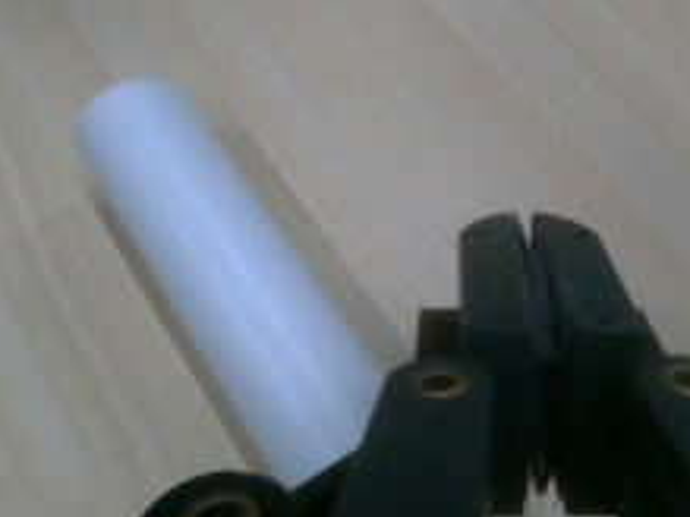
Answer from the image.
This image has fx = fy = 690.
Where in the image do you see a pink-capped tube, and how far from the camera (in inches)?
I can't tell, because I don't see any pink-capped tube.
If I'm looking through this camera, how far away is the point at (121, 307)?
6.1 in
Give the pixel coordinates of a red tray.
I can't answer that: there isn't a red tray in the photo.
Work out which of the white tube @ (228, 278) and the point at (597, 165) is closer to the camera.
the white tube @ (228, 278)
